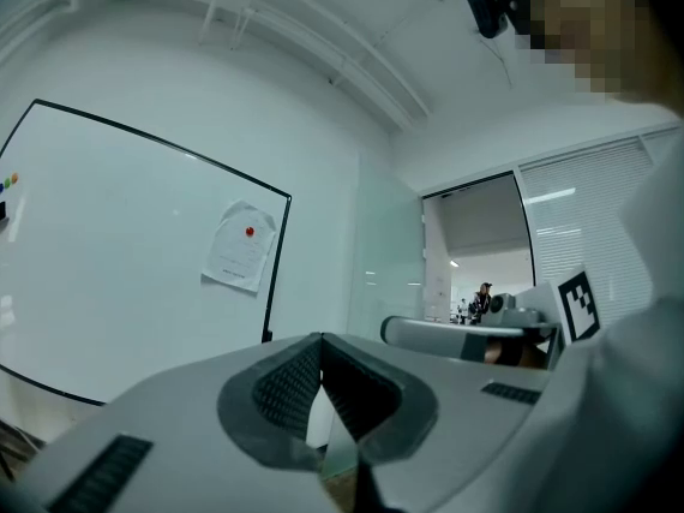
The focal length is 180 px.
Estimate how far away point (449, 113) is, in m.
1.480
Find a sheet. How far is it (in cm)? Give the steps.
Pixel: (238, 249)
Endpoints: (214, 236), (268, 254)
Size in the image = √((268 − 214)² + (254 − 236)²) = 57 px
True size ≈ 20.1 cm
Distance = focal length × true size ÷ size in the image = 180 × 20.1 ÷ 57 = 63.5 cm
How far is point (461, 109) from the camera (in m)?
1.369
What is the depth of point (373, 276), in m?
1.093
